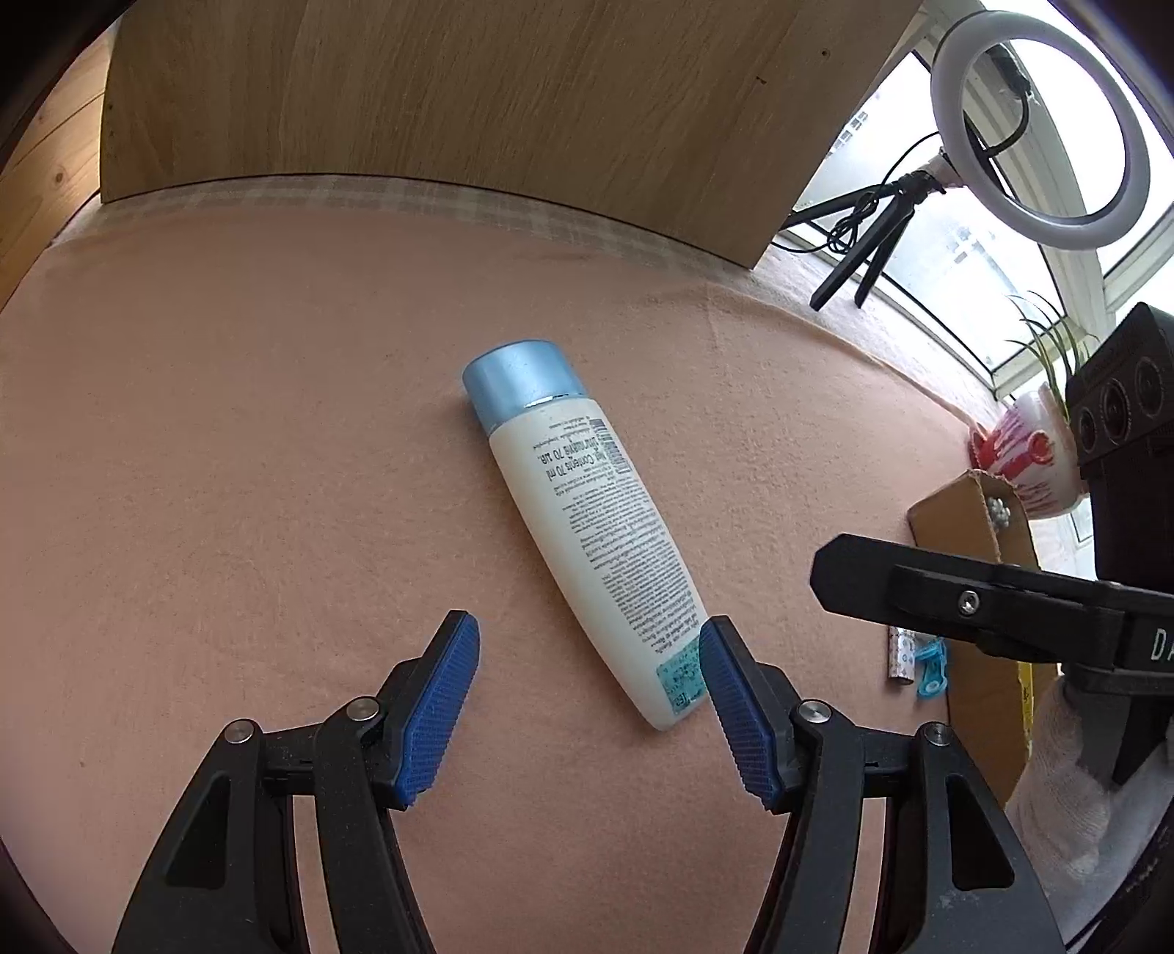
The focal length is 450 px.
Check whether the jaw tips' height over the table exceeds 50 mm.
no
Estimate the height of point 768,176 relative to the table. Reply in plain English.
Relative to the table, the height of point 768,176 is 81 mm.
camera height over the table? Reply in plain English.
The camera is 145 mm above the table.
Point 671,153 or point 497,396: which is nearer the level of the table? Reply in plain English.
The one that's lower is point 497,396.
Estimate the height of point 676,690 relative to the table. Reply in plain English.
Point 676,690 is 21 mm above the table.
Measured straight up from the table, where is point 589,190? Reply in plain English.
Point 589,190 is 16 mm above the table.
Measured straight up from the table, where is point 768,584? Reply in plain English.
Point 768,584 is 0 mm above the table.
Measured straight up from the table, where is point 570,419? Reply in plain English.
Measured up from the table, point 570,419 is at 30 mm.
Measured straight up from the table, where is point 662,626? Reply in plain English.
Relative to the table, the height of point 662,626 is 25 mm.
